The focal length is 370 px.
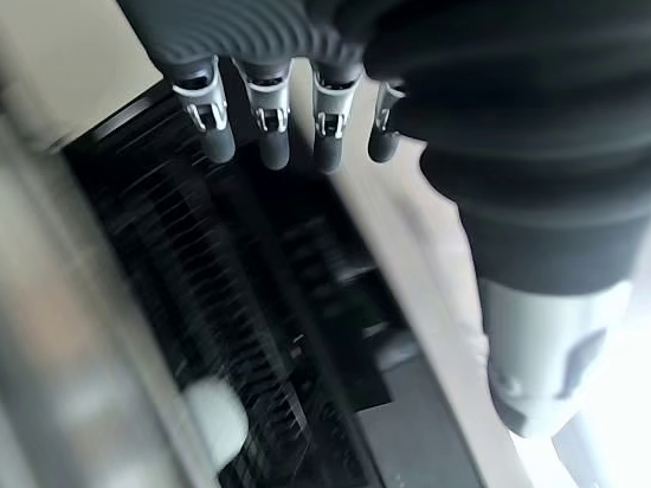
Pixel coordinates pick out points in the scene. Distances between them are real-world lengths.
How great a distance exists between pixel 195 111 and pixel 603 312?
13.8 cm

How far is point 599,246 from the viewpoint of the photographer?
0.06 m

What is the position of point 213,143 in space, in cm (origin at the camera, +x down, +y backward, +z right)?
(-4.3, -15.9, -4.8)

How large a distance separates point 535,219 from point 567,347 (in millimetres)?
35

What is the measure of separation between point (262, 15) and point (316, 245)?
1.121 feet

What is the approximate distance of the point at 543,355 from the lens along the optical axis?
81mm

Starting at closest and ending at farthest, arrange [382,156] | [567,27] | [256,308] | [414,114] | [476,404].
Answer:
[567,27] < [414,114] < [382,156] < [476,404] < [256,308]

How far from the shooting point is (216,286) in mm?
475

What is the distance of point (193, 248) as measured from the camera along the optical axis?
479 millimetres

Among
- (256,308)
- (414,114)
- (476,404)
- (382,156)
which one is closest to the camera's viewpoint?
(414,114)

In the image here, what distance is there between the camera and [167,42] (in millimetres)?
83

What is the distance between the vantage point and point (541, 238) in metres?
0.07

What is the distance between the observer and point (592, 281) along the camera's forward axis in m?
0.07

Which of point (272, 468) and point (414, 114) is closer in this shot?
point (414, 114)

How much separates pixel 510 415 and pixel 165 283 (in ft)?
1.55

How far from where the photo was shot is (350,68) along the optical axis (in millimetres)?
111

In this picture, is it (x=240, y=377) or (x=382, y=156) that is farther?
(x=240, y=377)

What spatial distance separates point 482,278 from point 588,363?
0.03m

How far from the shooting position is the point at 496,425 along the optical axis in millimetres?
348

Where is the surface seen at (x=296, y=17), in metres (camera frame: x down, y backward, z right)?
(-0.042, -0.069, -0.005)

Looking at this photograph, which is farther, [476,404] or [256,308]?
[256,308]

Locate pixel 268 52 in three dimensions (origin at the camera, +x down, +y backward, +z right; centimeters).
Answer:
(-4.1, -8.1, -1.3)

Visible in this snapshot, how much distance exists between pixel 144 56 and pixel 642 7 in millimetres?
522
